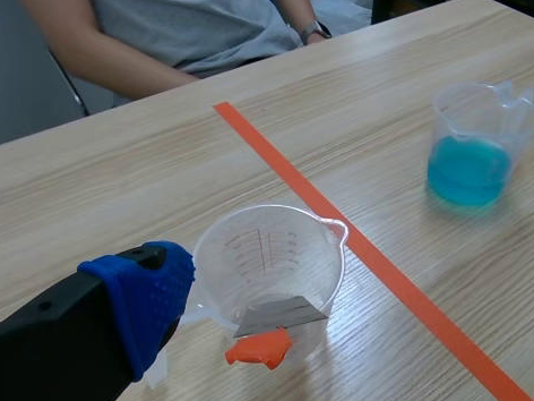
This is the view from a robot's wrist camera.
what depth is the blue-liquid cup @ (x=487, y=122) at About 43.5 centimeters.
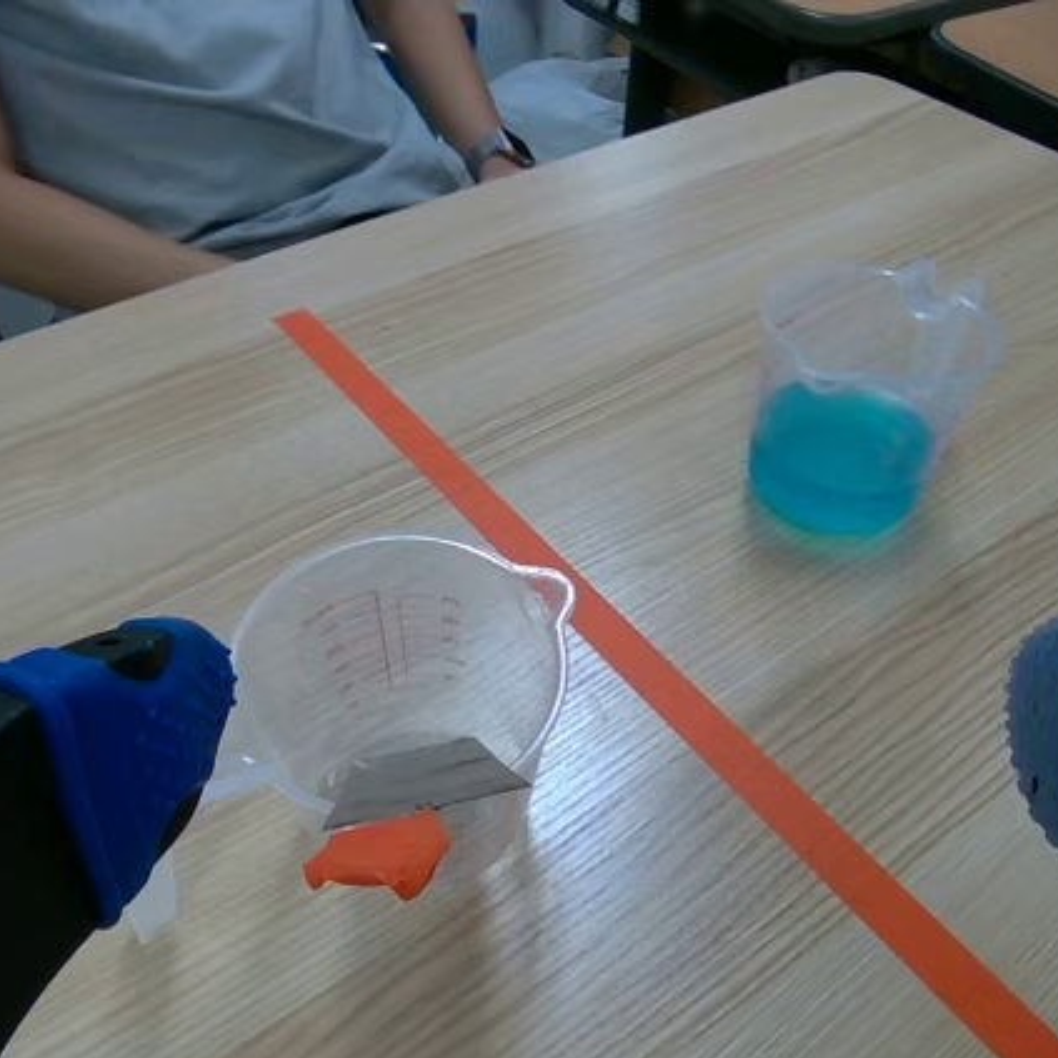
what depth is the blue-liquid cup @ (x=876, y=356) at About 43.6 centimeters.
